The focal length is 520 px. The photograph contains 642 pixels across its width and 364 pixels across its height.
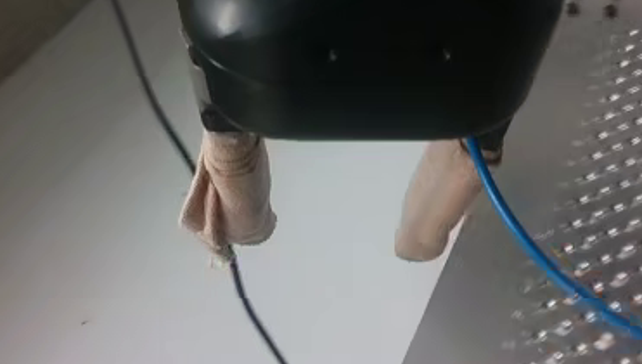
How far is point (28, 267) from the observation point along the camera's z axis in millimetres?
1339

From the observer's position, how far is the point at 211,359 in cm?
106.4

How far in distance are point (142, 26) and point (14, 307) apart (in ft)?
3.94

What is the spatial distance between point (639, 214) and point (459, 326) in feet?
0.43

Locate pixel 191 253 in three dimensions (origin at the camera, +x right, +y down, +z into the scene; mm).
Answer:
(-310, 172, 1248)

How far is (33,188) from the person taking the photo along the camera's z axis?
1546 mm

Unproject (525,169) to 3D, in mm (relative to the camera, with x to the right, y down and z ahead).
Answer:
(141, -9, 367)

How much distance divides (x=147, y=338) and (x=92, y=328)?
148 mm

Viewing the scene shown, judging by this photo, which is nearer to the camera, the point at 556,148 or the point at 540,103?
the point at 556,148

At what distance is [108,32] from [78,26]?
18.4 cm

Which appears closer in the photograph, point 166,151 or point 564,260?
point 564,260

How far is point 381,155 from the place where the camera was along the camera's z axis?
132.0 cm

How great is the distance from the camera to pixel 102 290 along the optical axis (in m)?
1.24

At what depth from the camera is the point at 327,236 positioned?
1.20m

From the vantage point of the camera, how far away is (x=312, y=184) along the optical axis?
1.32 meters

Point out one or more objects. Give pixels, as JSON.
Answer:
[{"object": "thin black wire", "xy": [146, 87]}]

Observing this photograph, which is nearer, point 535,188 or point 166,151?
point 535,188

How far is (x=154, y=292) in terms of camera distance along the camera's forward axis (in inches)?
47.28
